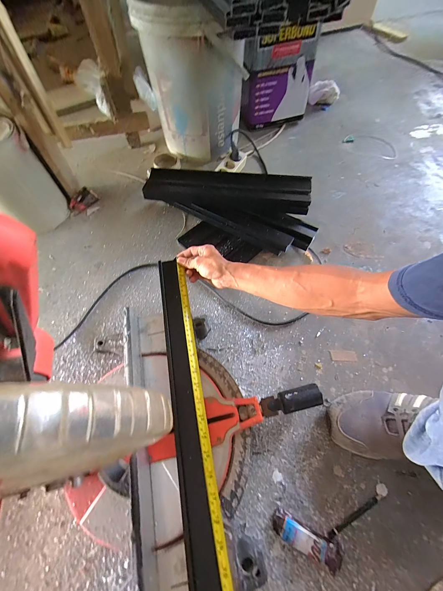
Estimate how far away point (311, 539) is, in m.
0.38
